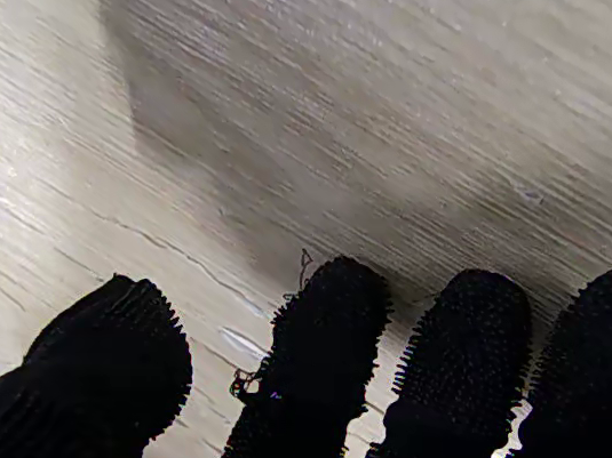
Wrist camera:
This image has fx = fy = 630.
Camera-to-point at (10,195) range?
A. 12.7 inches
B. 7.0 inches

B

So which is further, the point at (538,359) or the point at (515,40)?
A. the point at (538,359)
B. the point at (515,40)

A

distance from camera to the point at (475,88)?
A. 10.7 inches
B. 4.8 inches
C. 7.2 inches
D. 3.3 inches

D

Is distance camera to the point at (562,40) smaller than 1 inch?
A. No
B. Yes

A

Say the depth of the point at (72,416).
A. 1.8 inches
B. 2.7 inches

B

